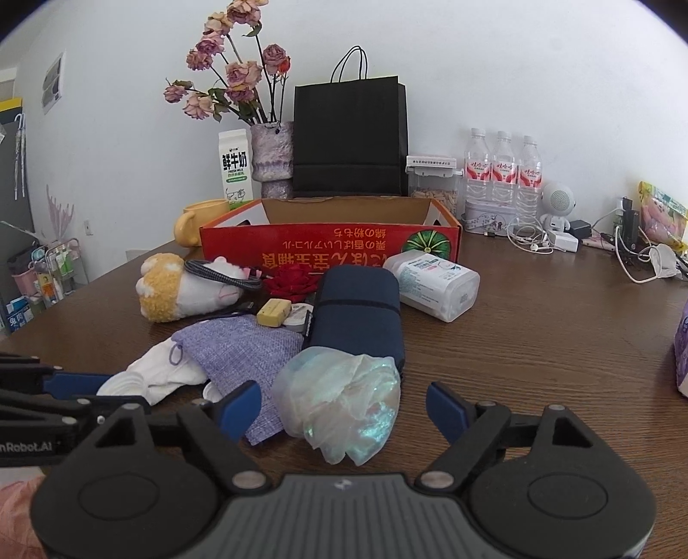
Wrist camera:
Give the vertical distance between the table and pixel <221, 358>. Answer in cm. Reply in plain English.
It's 2.4 centimetres up.

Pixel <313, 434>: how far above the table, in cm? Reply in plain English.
Its height is 3.1 centimetres.

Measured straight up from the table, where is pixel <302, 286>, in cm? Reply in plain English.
It's 2.3 centimetres up.

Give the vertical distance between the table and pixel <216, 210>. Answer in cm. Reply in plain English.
Its height is 6.2 centimetres.

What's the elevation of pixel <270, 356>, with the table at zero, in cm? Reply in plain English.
It's 2.4 centimetres up.

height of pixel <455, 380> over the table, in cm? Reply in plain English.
It's 0.0 centimetres up.

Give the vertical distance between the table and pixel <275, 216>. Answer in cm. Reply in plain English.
It's 3.5 centimetres up.

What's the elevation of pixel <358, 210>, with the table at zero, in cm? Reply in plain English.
Its height is 4.3 centimetres.

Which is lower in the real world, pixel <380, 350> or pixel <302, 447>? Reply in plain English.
It's pixel <302, 447>.

